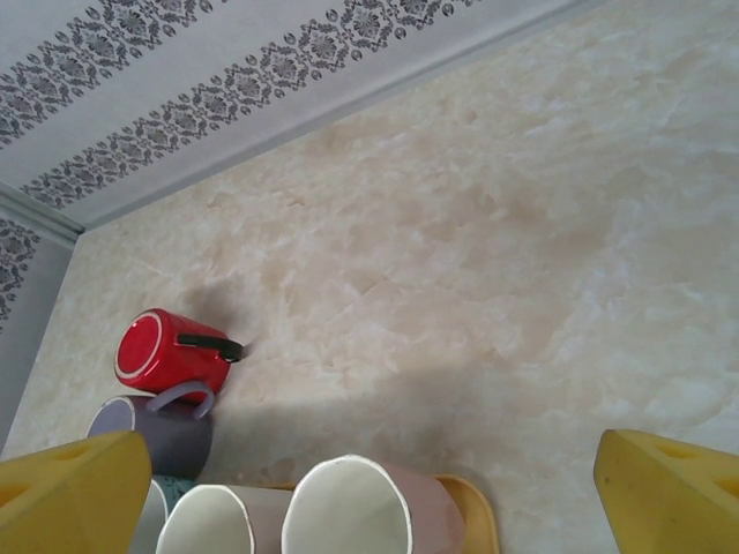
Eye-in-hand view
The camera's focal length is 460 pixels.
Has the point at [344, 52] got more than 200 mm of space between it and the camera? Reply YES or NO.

YES

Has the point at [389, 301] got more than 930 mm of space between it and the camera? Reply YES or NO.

NO

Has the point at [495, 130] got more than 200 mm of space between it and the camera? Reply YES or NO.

YES

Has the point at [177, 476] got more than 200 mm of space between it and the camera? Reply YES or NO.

YES

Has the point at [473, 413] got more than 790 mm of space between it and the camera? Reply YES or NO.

NO

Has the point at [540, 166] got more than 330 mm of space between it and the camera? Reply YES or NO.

YES

